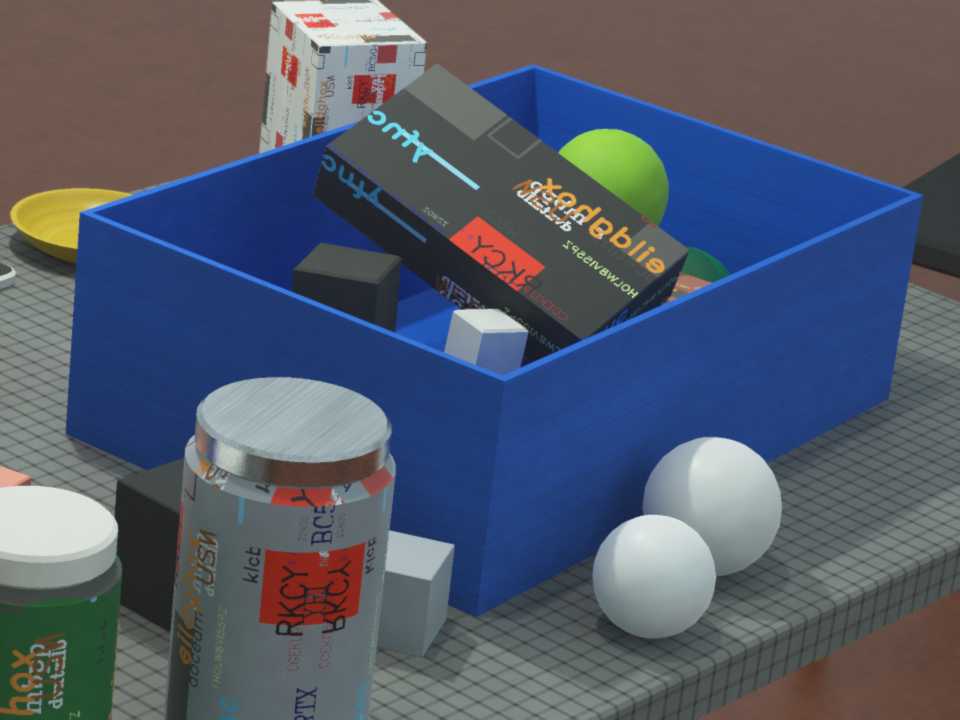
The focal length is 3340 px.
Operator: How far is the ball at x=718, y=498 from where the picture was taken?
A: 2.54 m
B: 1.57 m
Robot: B
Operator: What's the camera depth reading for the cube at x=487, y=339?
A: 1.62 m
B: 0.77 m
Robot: A
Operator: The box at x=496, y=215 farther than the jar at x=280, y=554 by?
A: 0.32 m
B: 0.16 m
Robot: A
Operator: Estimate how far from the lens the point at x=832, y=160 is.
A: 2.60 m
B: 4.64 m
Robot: B
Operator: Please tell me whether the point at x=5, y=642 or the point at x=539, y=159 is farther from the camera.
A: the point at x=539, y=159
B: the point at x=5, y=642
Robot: A
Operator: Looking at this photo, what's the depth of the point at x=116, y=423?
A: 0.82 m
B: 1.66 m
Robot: B
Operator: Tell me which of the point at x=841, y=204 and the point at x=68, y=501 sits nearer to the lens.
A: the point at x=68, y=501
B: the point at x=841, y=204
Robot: A
